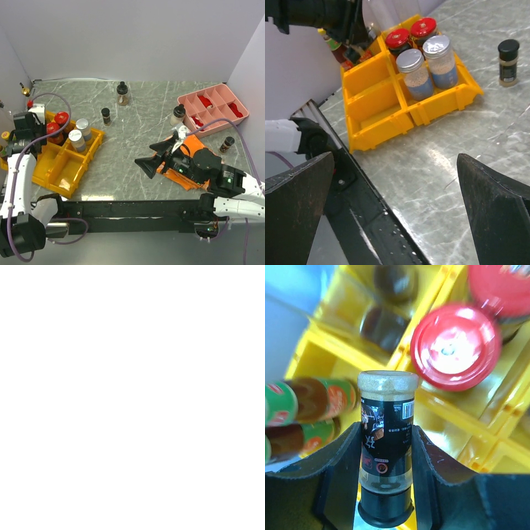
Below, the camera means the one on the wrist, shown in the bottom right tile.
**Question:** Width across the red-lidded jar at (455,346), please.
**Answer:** Approximately 0.064 metres

